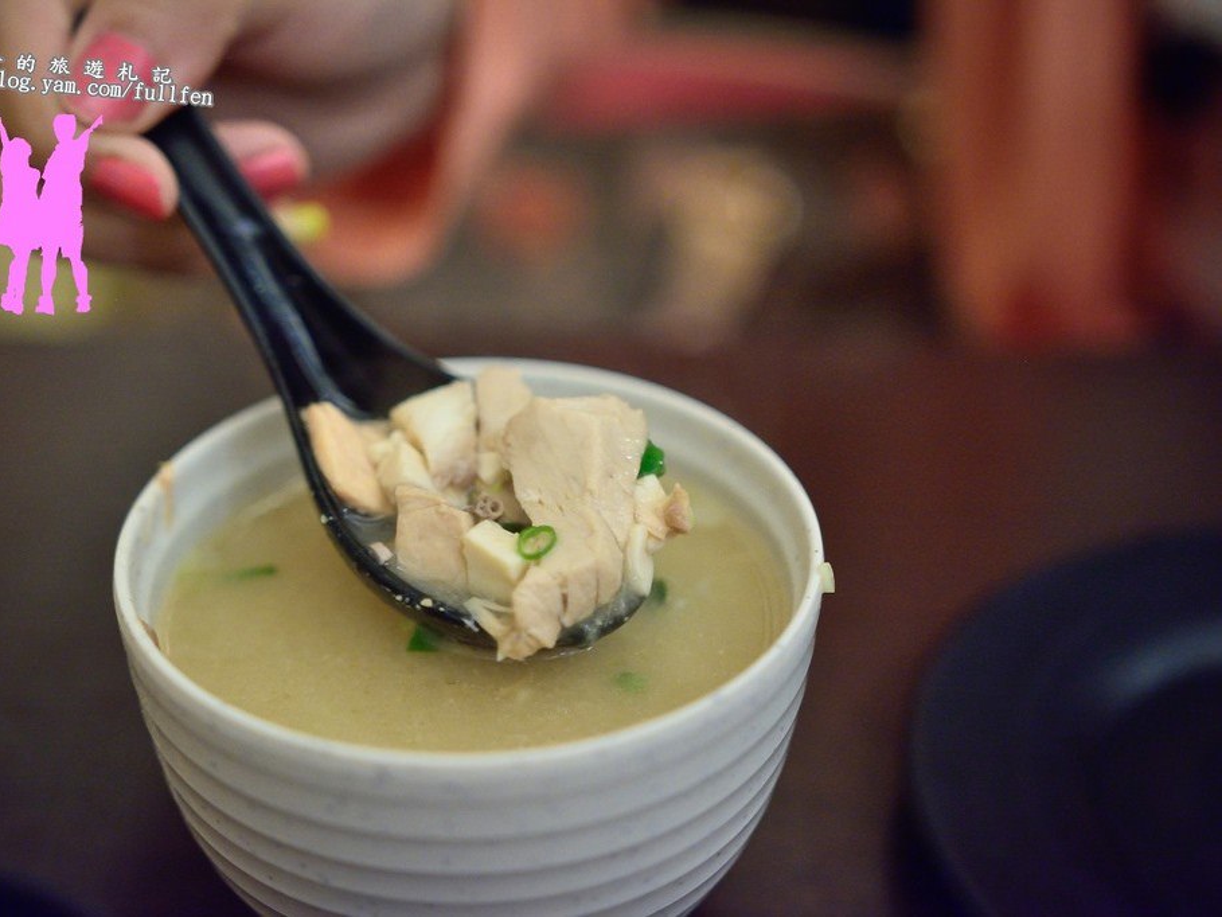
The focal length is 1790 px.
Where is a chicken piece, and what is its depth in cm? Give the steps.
Location: (578, 490)
Endpoints: (570, 400), (589, 611)
Span in pixels = √((589 - 570)² + (611 - 400)²) = 212 px
True span ≈ 3.4 cm
Distance from the camera = focal length · true span / span in pixels = 1790 · 3.4 / 212 = 28.7 cm
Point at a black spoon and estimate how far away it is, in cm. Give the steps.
Location: (321, 359)
Endpoints: (164, 120), (495, 644)
Span in pixels = √((495 - 164)² + (644 - 120)²) = 620 px
True span ≈ 10.9 cm
Distance from the camera = focal length · true span / span in pixels = 1790 · 10.9 / 620 = 31.5 cm
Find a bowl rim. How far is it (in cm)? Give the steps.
Location: (465, 757)
Endpoints: (120, 625), (818, 576)
Span in pixels = √((818 - 120)² + (625 - 576)²) = 700 px
True span ≈ 10.0 cm
Distance from the camera = focal length · true span / span in pixels = 1790 · 10.0 / 700 = 25.6 cm
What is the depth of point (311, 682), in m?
0.284
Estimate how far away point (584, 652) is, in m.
0.289
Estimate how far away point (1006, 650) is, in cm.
33.8
